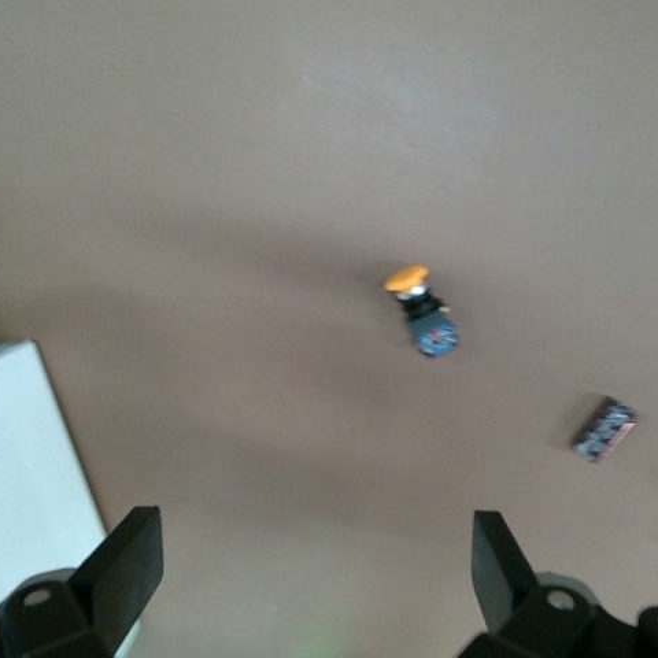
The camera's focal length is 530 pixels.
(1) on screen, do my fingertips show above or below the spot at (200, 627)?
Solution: above
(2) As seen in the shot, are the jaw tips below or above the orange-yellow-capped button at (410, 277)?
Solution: below
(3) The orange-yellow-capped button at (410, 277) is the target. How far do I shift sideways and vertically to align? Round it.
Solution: right 6 cm and up 7 cm
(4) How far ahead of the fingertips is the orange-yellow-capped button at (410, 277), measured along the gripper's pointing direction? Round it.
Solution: about 31 cm
